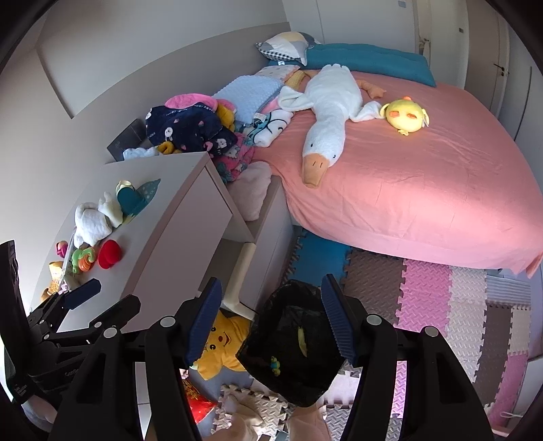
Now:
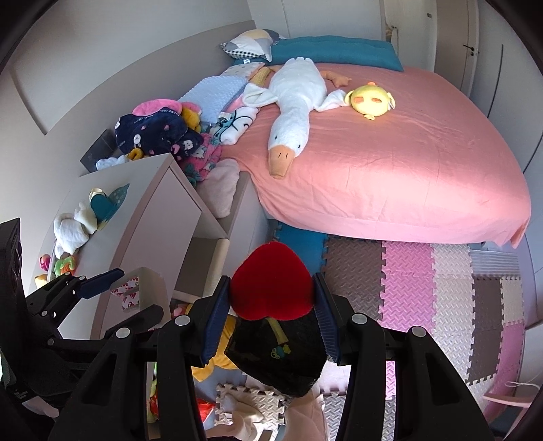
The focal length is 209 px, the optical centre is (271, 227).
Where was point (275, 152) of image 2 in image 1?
[309, 160]
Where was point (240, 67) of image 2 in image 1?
[274, 68]
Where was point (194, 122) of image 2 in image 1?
[228, 120]
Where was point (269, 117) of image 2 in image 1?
[303, 122]
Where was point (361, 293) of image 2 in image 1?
[378, 309]
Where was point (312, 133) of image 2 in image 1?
[346, 144]
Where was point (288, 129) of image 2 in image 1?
[325, 138]
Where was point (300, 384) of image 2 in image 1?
[305, 394]
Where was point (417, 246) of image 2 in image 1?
[437, 267]
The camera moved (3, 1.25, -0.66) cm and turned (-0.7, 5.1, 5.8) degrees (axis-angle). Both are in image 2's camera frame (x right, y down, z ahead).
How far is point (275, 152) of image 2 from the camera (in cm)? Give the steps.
Same point in image 1: (309, 160)
Lens distortion: small
Corrected for the turn = (309, 160) rotated by (0.7, -5.1, -5.8) degrees = (283, 155)
Parallax in x = 283 - 275 = 8 px, too small to triangulate
Depth by eye ≈ 64.2 cm
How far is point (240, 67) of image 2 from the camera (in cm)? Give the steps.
Same point in image 1: (274, 68)
Lens distortion: too large to triangulate
Depth by eye ≈ 118.7 cm
